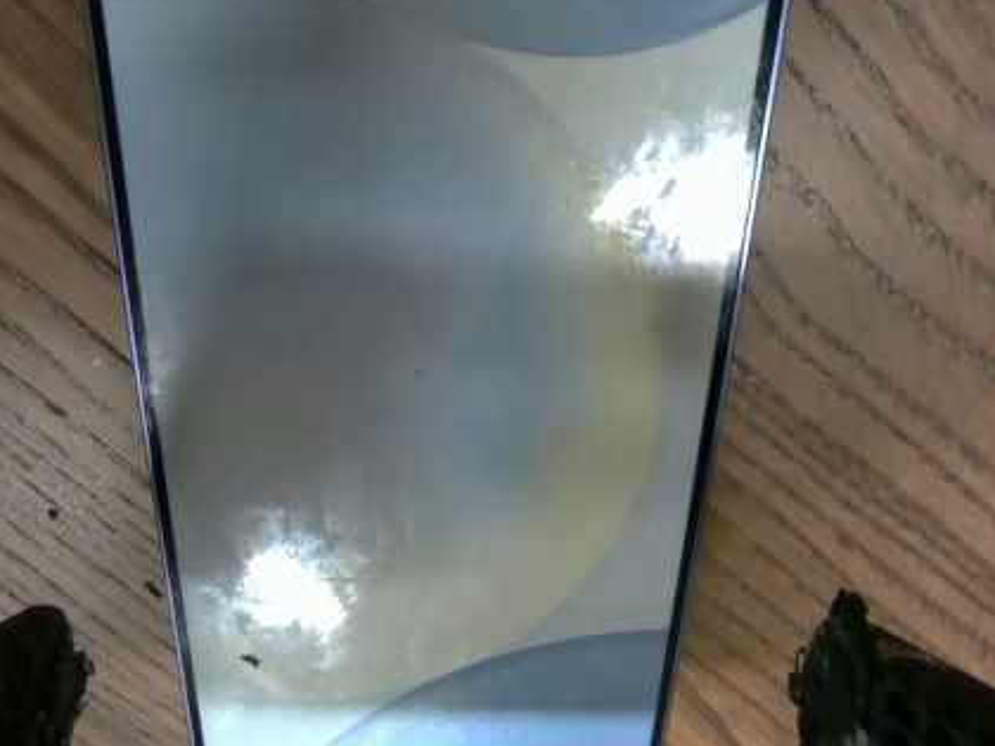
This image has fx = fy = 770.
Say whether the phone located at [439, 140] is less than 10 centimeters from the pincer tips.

Yep

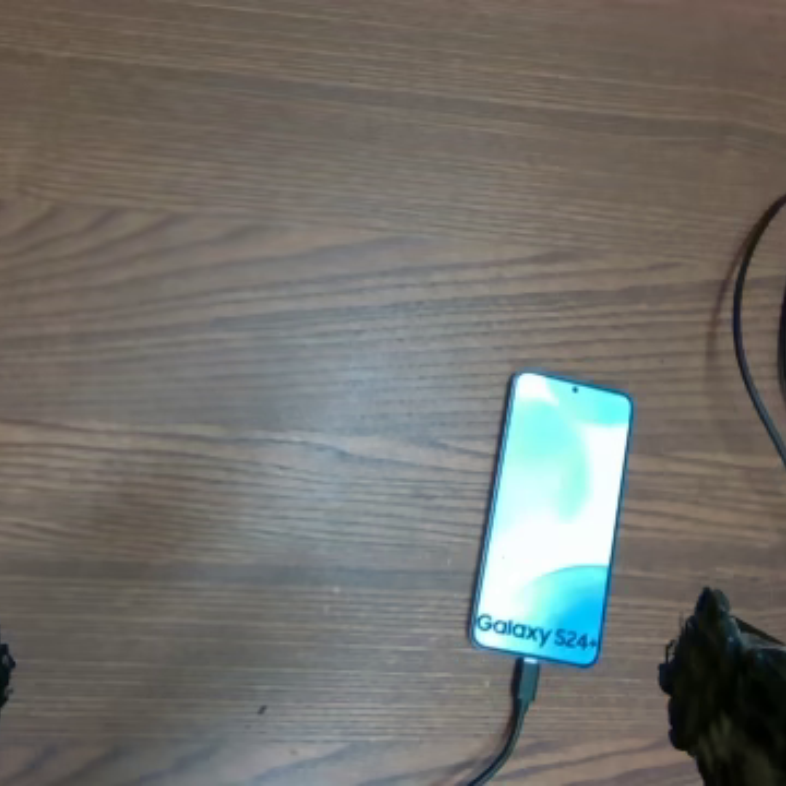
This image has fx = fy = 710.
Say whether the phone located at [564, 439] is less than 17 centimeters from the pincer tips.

Nope

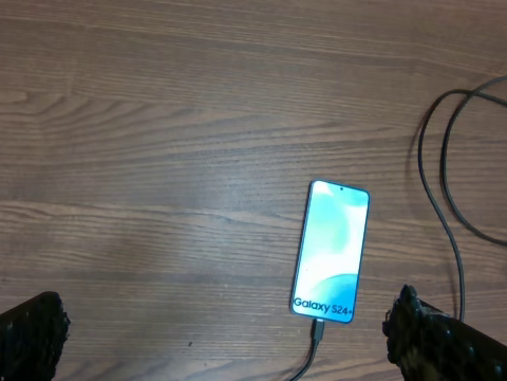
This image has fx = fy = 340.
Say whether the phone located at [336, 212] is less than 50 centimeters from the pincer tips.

Yep

